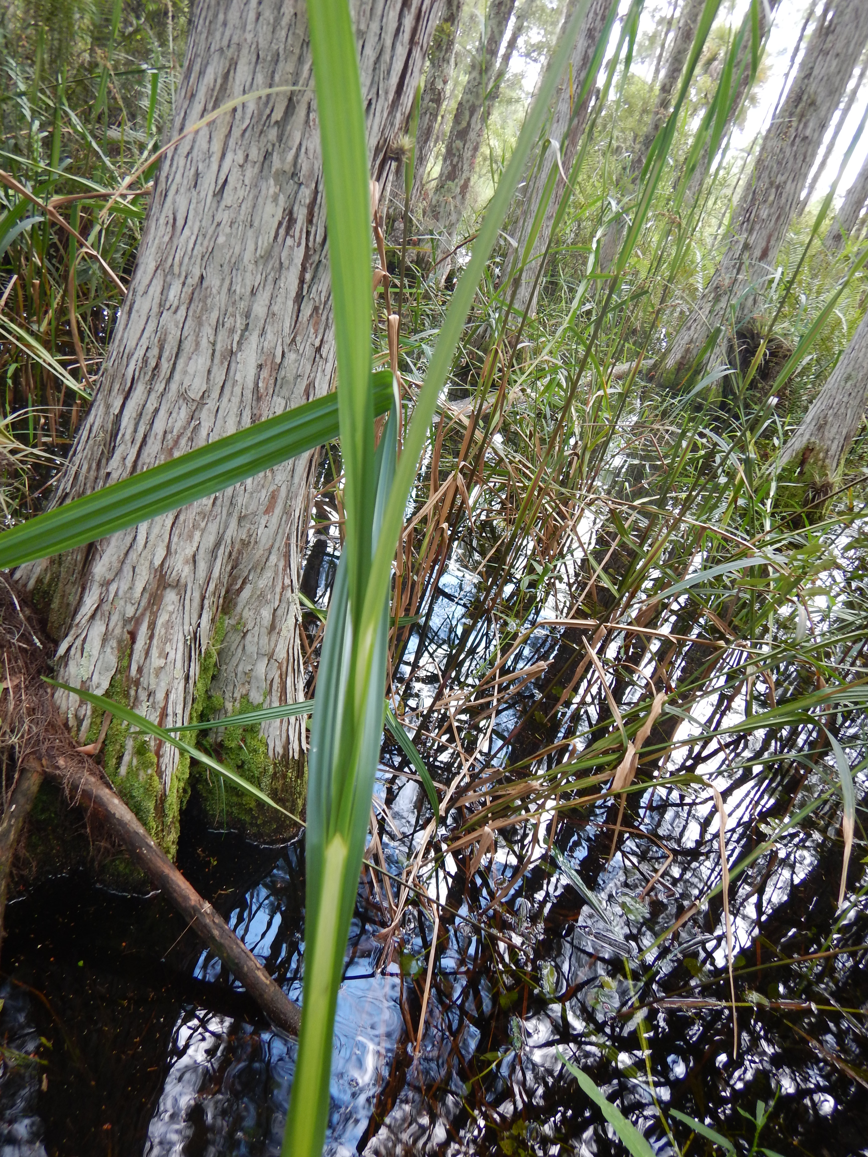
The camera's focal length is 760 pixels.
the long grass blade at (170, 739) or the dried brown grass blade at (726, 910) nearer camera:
long grass blade
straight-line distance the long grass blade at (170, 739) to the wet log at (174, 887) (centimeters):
33.3
